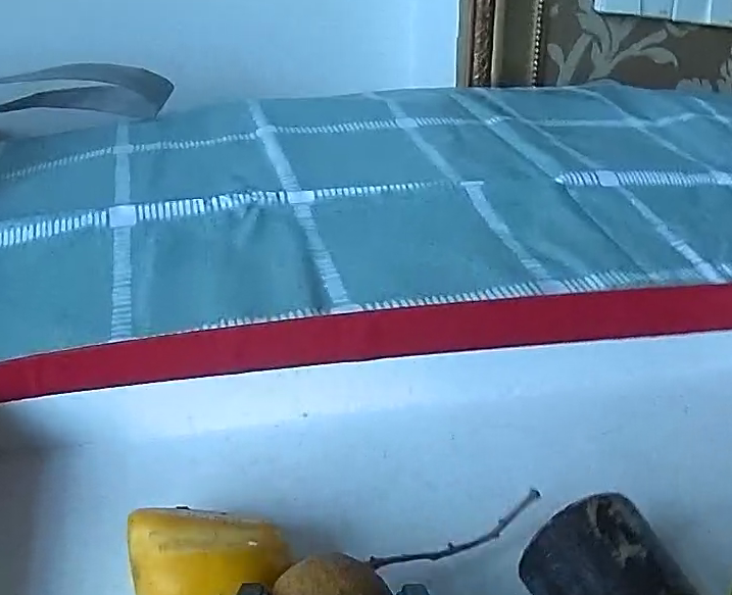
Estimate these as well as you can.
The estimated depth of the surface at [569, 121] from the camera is 52.0 cm.
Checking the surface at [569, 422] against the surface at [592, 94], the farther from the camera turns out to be the surface at [592, 94].
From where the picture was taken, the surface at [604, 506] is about 17.1 cm away.
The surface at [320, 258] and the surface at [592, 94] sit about 35.4 cm from each other.
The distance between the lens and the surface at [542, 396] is 25.2 cm.
